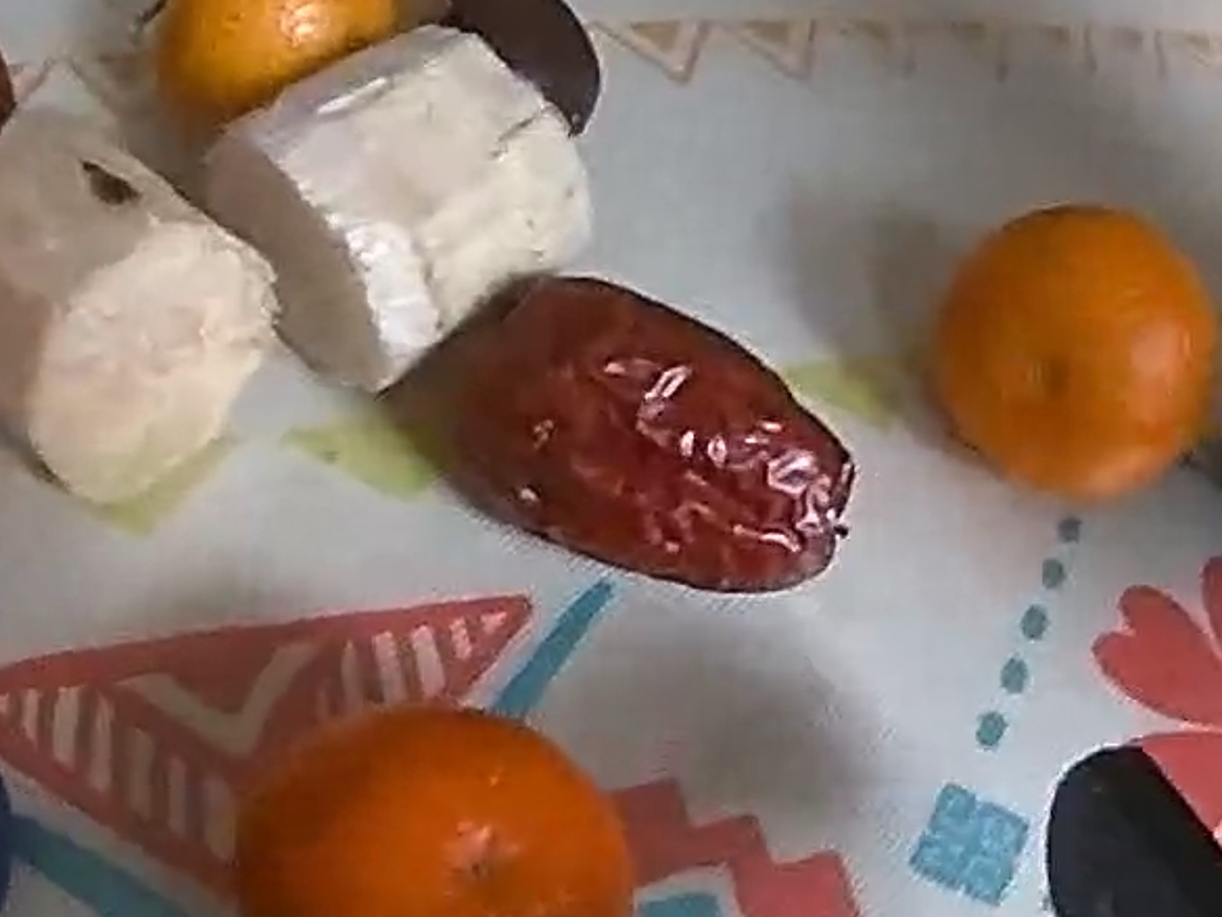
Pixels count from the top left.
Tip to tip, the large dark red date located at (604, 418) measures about 5 centimeters.
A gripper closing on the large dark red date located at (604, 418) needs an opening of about 3 centimeters.
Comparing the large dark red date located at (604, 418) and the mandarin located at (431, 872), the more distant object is the large dark red date.
